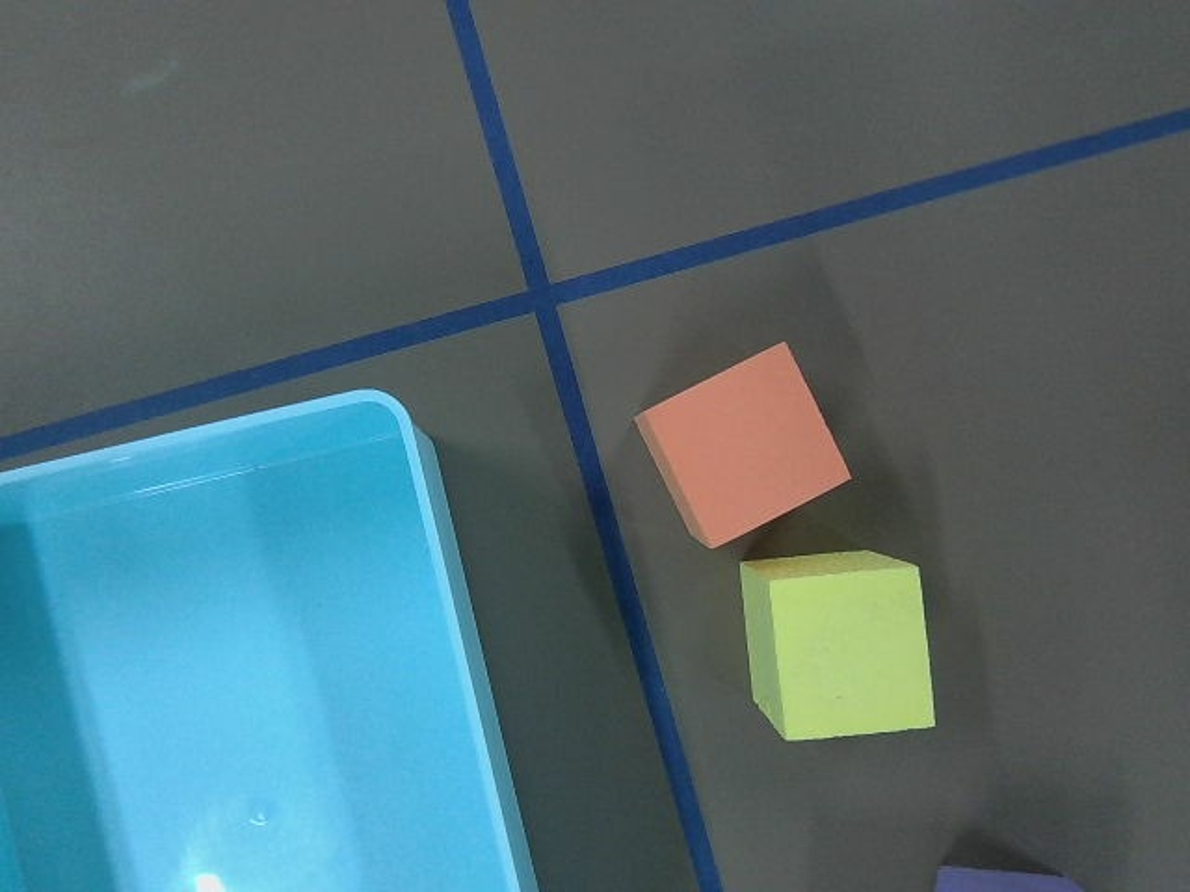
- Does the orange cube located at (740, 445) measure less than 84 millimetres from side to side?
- Yep.
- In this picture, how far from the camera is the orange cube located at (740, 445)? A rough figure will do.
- 0.34 metres.
